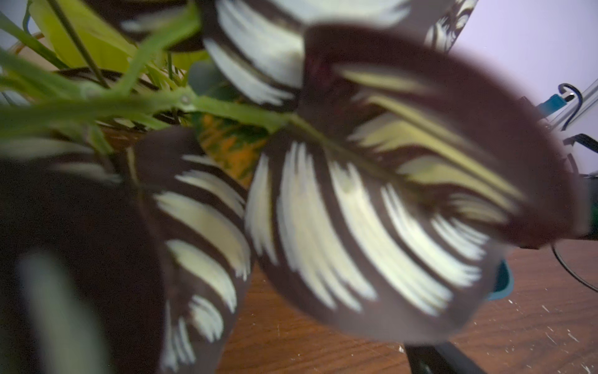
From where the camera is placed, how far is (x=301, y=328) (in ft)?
0.680

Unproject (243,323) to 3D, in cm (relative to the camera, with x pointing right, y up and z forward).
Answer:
(-5.3, -10.8, 19.8)

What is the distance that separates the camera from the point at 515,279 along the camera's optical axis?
0.317 m

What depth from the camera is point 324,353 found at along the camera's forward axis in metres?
0.198

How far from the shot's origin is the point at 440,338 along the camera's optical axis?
0.145ft

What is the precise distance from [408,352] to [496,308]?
29.1 cm

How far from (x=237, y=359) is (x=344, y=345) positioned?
10.0 centimetres

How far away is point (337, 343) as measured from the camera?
8.09 inches

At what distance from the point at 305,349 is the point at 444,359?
0.158m

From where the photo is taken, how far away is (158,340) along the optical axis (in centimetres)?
4.4

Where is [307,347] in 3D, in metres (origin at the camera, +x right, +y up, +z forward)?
(0.007, -0.128, 0.198)

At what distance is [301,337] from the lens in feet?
0.664

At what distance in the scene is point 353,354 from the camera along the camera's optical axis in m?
0.203

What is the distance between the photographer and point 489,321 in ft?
0.854

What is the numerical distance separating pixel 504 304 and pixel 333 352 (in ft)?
0.844

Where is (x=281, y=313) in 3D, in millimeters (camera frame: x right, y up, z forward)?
(-18, -105, 212)
